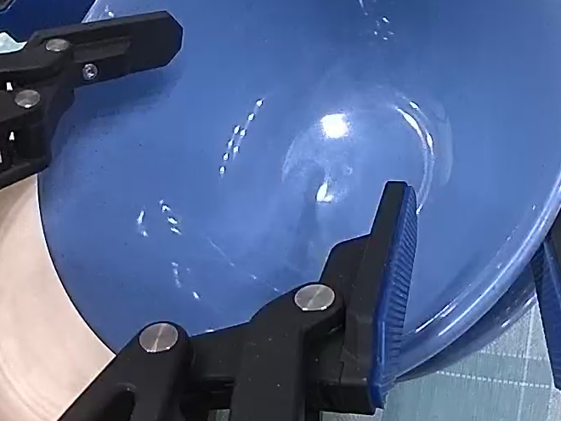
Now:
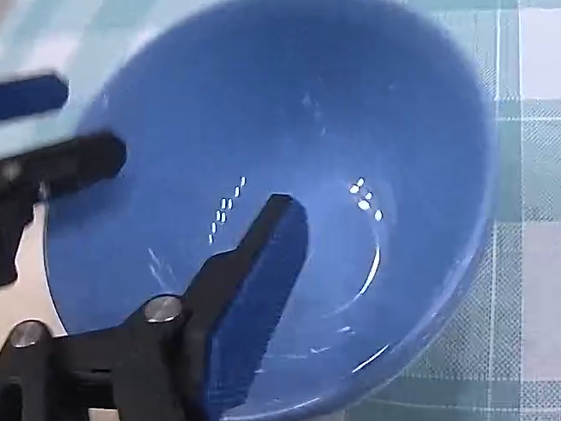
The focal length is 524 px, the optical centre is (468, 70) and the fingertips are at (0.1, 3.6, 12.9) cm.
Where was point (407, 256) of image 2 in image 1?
[466, 209]
